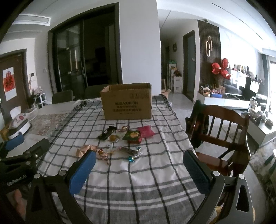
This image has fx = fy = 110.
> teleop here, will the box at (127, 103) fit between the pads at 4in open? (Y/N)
N
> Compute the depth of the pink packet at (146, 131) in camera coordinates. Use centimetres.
roughly 39.6cm
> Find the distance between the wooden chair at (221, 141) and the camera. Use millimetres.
roughly 465mm
